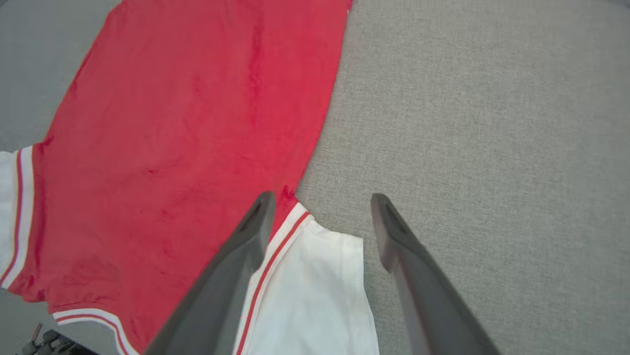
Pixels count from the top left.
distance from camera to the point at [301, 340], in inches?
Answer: About 7.5 in from the camera.
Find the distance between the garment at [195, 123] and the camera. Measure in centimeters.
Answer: That's 24.0 cm.
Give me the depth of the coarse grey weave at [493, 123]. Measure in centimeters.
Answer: 21.4 cm, roughly.
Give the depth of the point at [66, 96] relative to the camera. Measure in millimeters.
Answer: Estimated at 281 mm.
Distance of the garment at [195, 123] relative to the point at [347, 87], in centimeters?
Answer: It's about 15.4 cm.
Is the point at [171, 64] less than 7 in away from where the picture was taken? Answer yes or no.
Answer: no
